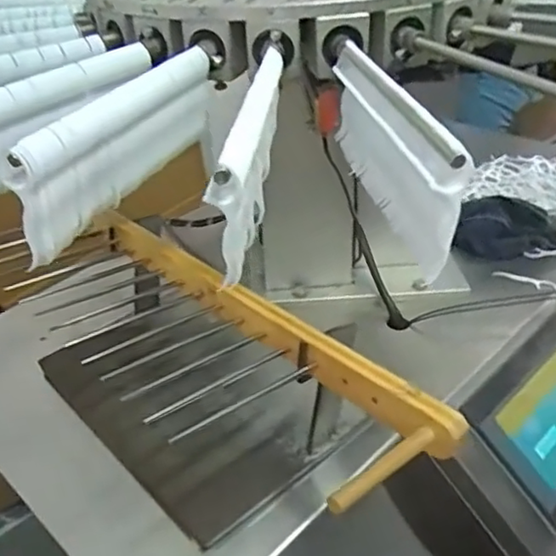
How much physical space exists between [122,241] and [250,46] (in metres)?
0.255

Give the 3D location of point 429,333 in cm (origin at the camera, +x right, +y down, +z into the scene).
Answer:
(16.8, 6.2, 70.3)

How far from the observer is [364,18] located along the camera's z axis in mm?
480

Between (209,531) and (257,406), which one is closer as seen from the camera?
(209,531)

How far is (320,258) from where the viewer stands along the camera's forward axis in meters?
0.856

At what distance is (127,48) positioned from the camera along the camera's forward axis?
0.494 meters

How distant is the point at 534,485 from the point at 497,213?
14.18 inches

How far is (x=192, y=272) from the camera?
584 mm

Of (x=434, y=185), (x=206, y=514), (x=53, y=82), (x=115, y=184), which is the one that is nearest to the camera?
(x=434, y=185)

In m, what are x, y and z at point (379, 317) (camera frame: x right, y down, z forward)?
(0.117, 0.046, 0.729)

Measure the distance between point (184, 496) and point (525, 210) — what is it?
58.4cm

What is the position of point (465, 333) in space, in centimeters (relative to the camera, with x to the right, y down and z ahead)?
(20.3, 6.1, 69.0)

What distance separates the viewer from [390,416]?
43.9 centimetres

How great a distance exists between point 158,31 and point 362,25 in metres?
0.164

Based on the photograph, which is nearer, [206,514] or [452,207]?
[452,207]

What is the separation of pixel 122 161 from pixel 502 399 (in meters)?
0.431

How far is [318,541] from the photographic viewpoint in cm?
96.0

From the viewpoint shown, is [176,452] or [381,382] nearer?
[381,382]

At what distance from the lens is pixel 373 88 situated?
0.419m

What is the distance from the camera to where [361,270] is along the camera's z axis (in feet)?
2.536

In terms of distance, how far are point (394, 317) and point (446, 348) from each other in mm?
67

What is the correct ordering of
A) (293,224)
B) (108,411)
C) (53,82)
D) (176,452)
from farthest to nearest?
(293,224) → (108,411) → (176,452) → (53,82)

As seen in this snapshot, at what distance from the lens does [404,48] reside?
49.9 cm
